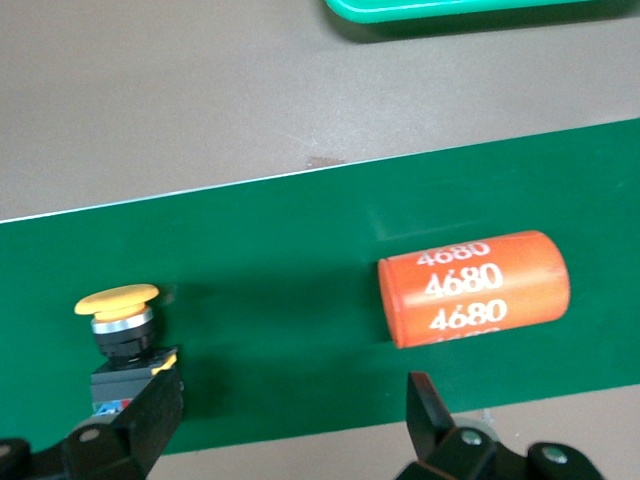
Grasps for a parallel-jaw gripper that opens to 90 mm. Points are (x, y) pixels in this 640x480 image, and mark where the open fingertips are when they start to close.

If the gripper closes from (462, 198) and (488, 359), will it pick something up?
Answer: Yes

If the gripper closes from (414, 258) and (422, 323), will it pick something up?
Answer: No

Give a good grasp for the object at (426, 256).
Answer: [[450, 222], [468, 344]]

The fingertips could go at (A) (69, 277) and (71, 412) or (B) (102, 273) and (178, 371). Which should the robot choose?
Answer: B

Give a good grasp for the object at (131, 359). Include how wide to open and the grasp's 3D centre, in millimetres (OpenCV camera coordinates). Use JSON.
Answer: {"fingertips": [[110, 277], [119, 411]], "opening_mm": 75, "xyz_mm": [-113, 57, 209]}

